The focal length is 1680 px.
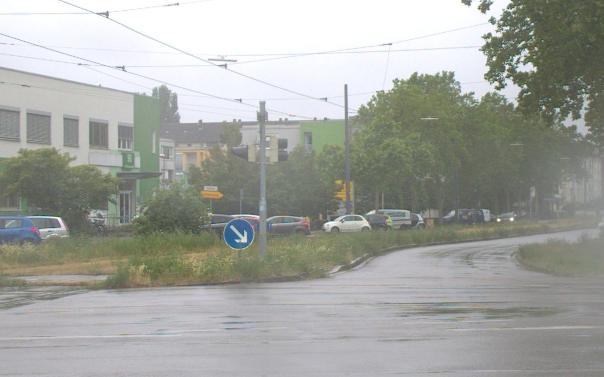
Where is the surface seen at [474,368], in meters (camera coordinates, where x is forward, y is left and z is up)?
(15.15, -1.56, -1.61)

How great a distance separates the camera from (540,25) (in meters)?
52.7

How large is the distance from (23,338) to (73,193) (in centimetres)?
5587

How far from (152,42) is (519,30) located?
24009 millimetres

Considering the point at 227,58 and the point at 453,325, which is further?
the point at 227,58

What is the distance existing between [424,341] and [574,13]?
35936 mm

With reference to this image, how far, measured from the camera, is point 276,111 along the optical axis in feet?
118

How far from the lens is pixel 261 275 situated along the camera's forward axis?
31.6 metres

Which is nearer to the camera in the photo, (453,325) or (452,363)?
(452,363)

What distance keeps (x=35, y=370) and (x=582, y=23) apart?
33.1m

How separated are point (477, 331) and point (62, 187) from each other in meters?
55.9

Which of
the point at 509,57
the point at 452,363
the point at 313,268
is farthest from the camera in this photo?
the point at 509,57

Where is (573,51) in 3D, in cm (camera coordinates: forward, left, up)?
(5451, -880, 440)

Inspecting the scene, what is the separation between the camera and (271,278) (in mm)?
31618

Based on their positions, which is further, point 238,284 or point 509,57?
point 509,57

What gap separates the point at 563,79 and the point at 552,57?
0.87 m

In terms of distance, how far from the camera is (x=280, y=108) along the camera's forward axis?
35915 millimetres

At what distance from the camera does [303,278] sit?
32.4 metres

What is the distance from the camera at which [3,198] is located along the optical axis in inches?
3026

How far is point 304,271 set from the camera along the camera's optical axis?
32811 millimetres

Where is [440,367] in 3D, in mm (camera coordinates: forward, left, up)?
(15265, -1258, -1622)

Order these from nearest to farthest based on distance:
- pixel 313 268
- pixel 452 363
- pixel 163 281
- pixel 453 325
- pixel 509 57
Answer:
pixel 452 363
pixel 453 325
pixel 163 281
pixel 313 268
pixel 509 57

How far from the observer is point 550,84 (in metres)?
55.2
